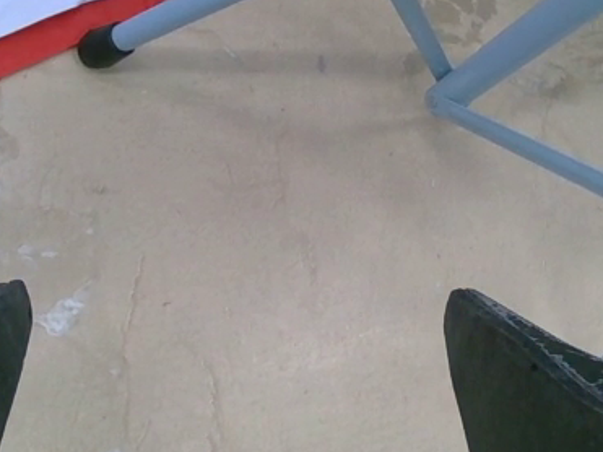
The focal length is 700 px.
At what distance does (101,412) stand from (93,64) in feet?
0.54

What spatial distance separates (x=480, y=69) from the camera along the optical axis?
333mm

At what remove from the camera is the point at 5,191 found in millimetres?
313

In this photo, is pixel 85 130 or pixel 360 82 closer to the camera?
pixel 85 130

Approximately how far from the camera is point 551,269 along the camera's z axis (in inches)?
16.35

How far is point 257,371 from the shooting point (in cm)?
33.7

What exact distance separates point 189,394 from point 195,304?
0.134 ft

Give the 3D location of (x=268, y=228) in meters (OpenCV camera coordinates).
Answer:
(-0.017, 0.001, 0.356)

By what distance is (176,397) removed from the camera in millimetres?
320

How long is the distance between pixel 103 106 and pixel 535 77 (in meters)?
0.27

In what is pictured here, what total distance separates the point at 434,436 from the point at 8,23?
0.958 feet

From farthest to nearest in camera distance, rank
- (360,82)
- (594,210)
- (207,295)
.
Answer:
1. (594,210)
2. (360,82)
3. (207,295)

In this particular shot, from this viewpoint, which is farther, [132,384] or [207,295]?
[207,295]

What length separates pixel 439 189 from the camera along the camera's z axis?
0.40 meters

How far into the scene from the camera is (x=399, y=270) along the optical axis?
1.241 feet

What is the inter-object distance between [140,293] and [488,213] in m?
0.20

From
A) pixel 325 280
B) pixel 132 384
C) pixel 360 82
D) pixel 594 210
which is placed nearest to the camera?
pixel 132 384

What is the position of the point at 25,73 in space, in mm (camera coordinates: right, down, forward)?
(-134, -73, 328)

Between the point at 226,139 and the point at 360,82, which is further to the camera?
the point at 360,82

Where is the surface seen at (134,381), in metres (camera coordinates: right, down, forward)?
(-0.075, 0.069, 0.315)

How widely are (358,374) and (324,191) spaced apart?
0.313 ft

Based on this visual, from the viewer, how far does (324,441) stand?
0.34 meters

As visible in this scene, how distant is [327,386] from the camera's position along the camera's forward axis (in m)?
0.35
